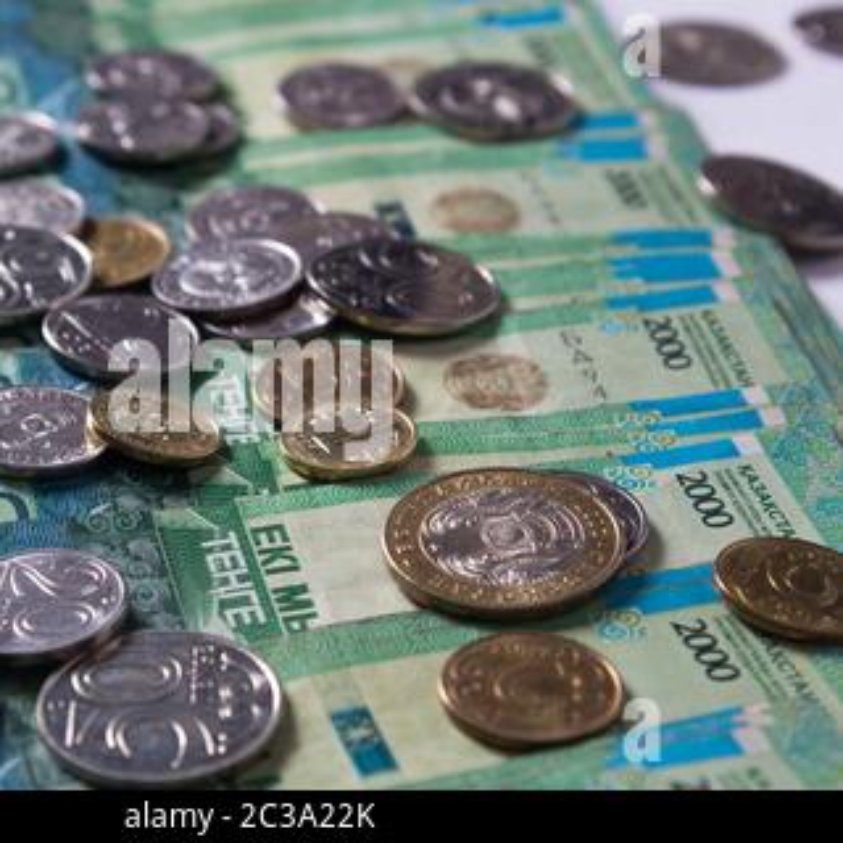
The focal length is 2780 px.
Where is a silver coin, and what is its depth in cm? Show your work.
Location: (162, 709)
Edge pixels: (38, 723), (283, 699)
Size in the image = sqrt((283 - 38)^2 + (723 - 699)^2) = 246 px
Actual size: about 2.3 cm
Distance = focal length * actual size / size in the image = 2780 * 2.3 / 246 = 26.0 cm
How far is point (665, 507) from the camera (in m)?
0.287
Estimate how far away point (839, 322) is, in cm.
32.2
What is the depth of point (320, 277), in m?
0.318
